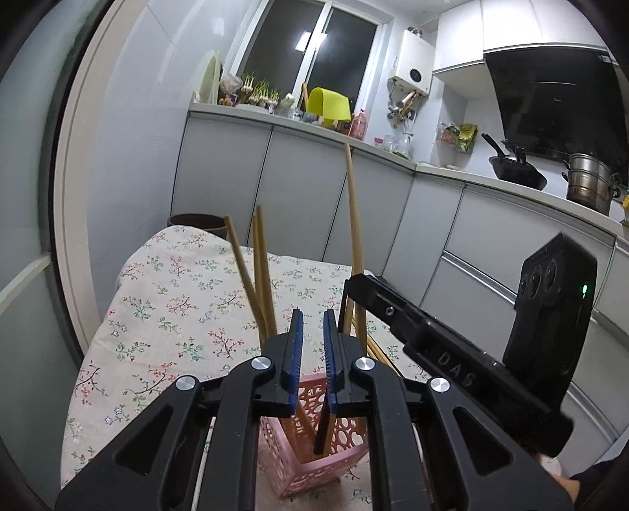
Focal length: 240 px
(1) Taking depth into account, what's the distance between the point at column 436, row 289 and the point at column 334, row 97? Use a full sentence.
Solution: The real-world distance between the point at column 436, row 289 and the point at column 334, row 97 is approximately 117.9 cm.
(2) The point at column 327, row 169 is how far from the camera? Use a full sentence.
Solution: From the lens, the point at column 327, row 169 is about 109.7 cm away.
(3) How much distance separates the camera from the point at column 402, row 236? Use a full sentence.
Solution: The distance from the camera to the point at column 402, row 236 is 128.9 cm.
(4) Not the pixel distance, the real one: how far is the point at column 327, row 169 from the point at column 402, row 236? Use a full sentence.
Solution: Measured point to point, the point at column 327, row 169 and the point at column 402, row 236 are 55.6 cm apart.
(5) Tell me which of the point at column 436, row 289 and the point at column 405, row 181 sits nearer to the lens. Use a full sentence.
Solution: Between the point at column 436, row 289 and the point at column 405, row 181, the one that comes first in depth is the point at column 436, row 289.
(6) In the actual world, the point at column 177, row 124 is how far from the point at column 467, row 369? Use a full sentence.
Solution: Between the point at column 177, row 124 and the point at column 467, row 369, the distance is 107.4 cm.
